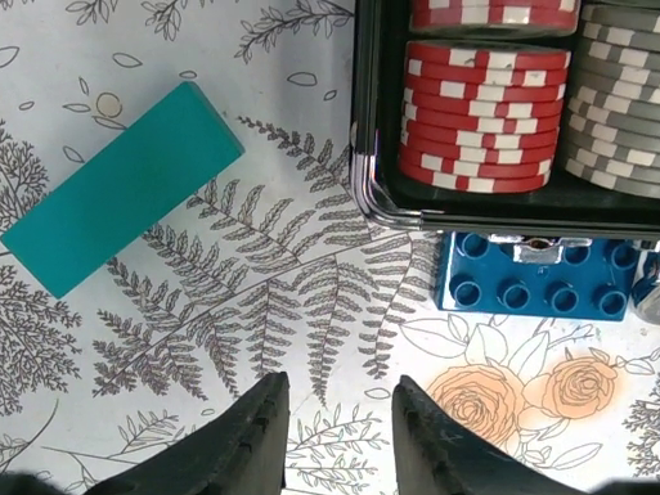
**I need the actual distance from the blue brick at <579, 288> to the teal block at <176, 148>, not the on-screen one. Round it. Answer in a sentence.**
Measured point to point, the blue brick at <579, 288> and the teal block at <176, 148> are 0.13 metres apart.

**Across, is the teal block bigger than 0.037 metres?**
no

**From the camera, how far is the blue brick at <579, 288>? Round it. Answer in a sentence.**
The z-distance from the camera to the blue brick at <579, 288> is 0.18 metres.

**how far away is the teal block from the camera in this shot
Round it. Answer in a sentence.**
From the lens, the teal block is about 0.16 metres away.

